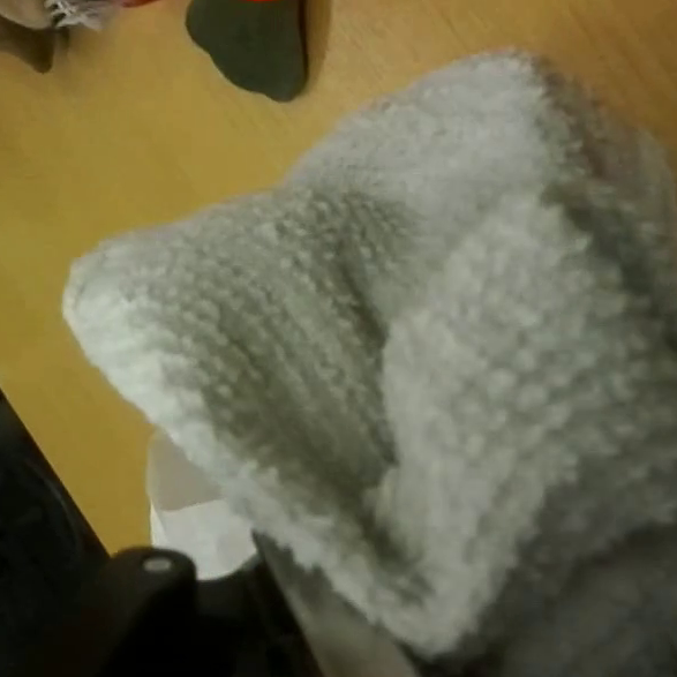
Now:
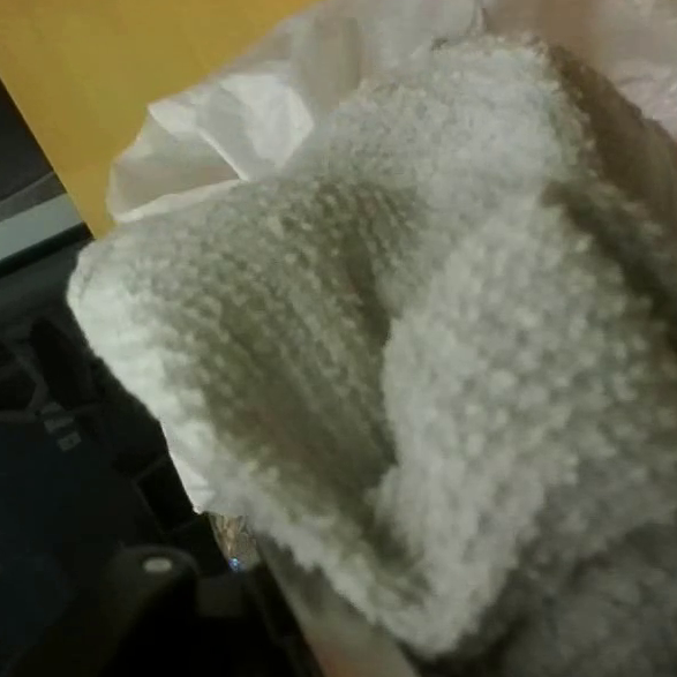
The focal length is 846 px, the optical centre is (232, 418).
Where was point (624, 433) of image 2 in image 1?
moved
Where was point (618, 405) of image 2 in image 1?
moved
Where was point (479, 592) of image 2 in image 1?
moved
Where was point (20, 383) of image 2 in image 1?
out of view
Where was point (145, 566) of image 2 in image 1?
on the gripper
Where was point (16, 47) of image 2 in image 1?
out of view
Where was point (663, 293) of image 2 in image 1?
on the gripper
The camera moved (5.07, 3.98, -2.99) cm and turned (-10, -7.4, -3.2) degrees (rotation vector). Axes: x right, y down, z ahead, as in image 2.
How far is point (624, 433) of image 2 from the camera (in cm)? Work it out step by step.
In image 1: it moved, so can't triangulate
Estimated depth ≈ 9.3 cm
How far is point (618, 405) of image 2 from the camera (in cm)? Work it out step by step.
In image 1: it moved, so can't triangulate
Estimated depth ≈ 9.4 cm
